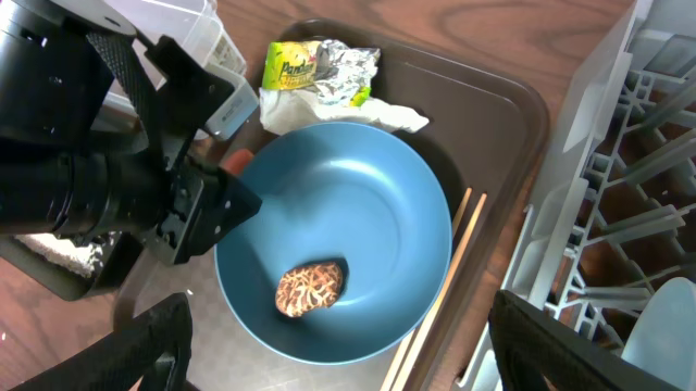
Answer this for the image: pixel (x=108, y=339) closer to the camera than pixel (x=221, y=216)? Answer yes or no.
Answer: Yes
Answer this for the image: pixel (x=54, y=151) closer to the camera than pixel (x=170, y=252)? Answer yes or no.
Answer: Yes
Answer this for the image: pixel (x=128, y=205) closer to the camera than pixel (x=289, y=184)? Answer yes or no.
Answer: Yes
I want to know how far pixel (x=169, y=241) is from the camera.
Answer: 8.8 inches
